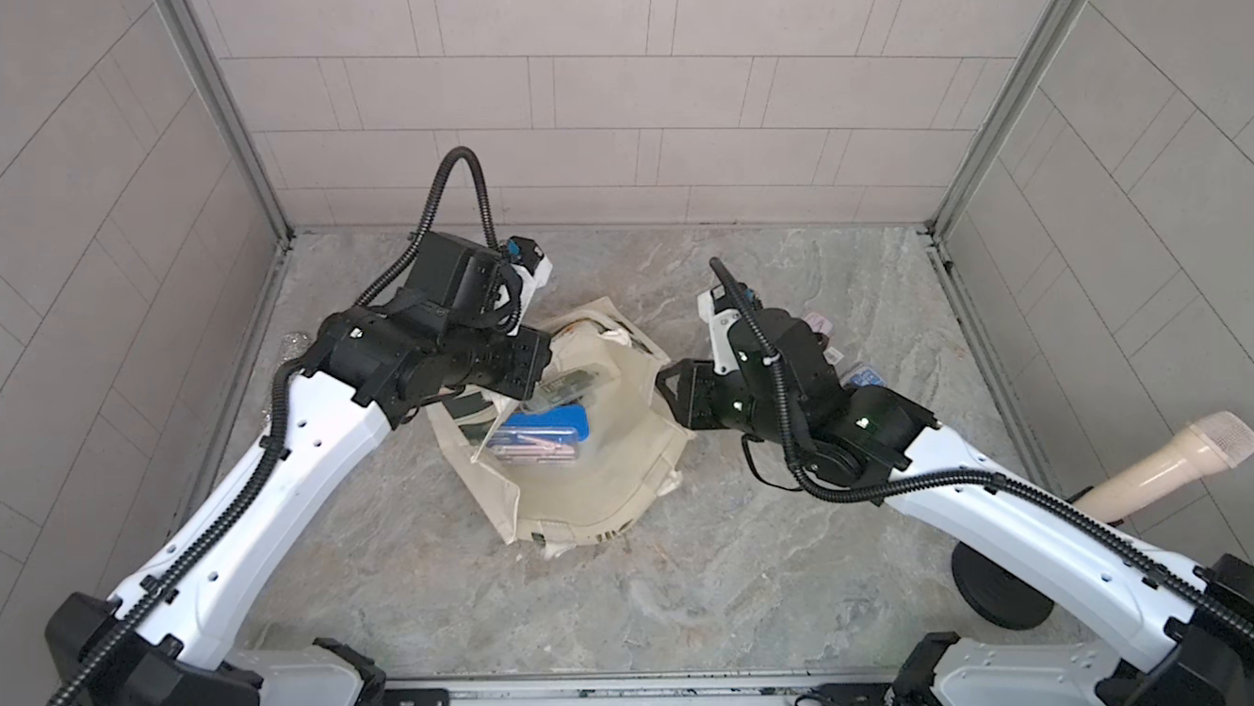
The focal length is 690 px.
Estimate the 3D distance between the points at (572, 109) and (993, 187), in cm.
67.9
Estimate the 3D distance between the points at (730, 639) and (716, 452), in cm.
23.3
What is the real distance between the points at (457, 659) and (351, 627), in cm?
12.9
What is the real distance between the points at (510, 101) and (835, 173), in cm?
55.6
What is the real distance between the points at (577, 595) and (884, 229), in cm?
80.4
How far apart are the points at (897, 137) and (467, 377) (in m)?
0.853
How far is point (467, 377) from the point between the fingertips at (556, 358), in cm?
15.3
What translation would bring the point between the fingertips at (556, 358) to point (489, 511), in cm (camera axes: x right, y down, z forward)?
-7.5, 17.2, 3.5
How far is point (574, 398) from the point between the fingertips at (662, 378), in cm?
21.8
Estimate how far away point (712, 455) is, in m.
0.942
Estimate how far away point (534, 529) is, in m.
0.748
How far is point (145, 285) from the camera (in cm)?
89.3
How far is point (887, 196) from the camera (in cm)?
120.4
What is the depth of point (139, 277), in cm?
88.0
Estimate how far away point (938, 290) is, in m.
1.131
